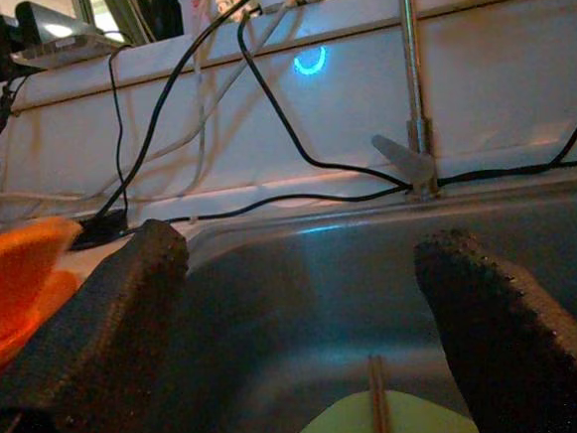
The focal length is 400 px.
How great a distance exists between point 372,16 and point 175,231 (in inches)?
16.77

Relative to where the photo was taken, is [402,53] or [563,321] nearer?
[563,321]

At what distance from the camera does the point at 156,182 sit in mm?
559

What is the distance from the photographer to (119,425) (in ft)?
0.205

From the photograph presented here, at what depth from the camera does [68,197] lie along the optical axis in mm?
584

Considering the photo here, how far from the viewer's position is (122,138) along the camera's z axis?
1.772ft

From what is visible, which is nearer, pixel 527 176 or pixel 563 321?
pixel 563 321

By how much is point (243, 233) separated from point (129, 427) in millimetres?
397

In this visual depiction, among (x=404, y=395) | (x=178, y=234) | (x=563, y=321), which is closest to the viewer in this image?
(x=563, y=321)

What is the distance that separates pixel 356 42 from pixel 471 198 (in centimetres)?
22.1

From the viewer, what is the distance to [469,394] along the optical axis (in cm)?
8.3

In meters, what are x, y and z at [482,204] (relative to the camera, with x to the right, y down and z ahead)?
(0.205, -0.013, 0.426)

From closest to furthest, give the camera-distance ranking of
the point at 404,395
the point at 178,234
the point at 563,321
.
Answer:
the point at 563,321 < the point at 178,234 < the point at 404,395

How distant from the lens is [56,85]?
52.0 cm

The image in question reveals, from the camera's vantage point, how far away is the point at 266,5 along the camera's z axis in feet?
1.415

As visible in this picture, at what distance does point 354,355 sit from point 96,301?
1.380ft

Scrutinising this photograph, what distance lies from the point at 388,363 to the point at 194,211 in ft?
1.058

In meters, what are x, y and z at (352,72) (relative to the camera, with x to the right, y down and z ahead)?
(0.075, -0.172, 0.472)

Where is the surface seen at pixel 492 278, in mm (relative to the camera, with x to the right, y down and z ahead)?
(38, 11, 74)

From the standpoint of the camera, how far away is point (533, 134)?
1.567 feet

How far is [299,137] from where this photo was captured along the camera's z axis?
50.7 centimetres
